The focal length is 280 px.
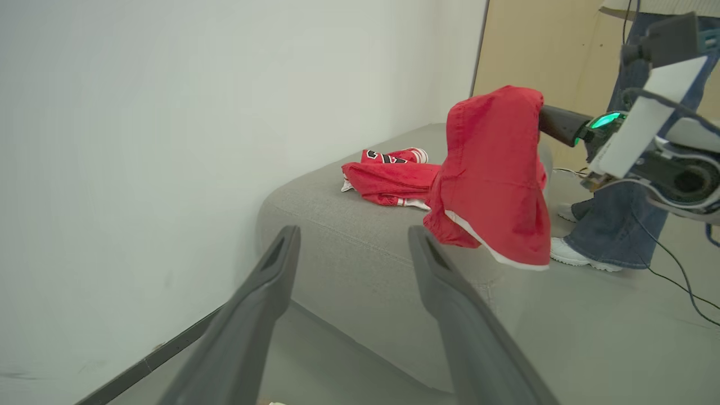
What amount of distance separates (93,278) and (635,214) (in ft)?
4.184

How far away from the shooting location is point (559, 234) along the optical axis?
1.042 m

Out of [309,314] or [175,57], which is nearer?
[175,57]

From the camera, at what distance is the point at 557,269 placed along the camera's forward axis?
87.9cm

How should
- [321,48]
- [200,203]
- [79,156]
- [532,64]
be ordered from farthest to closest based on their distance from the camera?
[532,64] → [321,48] → [200,203] → [79,156]

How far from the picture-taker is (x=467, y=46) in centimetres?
144.9

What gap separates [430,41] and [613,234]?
0.946 metres

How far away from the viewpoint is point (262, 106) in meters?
0.608

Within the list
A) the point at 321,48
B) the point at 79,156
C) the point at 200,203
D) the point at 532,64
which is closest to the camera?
the point at 79,156

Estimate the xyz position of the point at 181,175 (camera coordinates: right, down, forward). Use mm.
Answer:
(-344, -38, 519)

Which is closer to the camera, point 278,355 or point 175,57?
point 175,57

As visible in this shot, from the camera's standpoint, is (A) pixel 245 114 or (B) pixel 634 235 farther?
(B) pixel 634 235

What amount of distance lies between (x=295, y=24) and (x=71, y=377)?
2.725 ft

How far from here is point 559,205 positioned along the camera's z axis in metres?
1.237

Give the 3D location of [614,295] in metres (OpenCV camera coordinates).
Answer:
(0.760, 0.297, 0.778)

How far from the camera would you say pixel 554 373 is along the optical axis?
577 mm

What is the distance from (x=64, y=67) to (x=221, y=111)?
0.770 ft

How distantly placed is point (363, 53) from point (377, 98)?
6.56 inches

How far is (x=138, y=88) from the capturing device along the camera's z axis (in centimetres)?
42.0

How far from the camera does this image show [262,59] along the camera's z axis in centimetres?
56.9

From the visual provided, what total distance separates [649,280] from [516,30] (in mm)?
1514

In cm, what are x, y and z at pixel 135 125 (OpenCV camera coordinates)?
(-36.8, -11.5, 43.4)

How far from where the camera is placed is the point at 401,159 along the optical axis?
53.4 centimetres
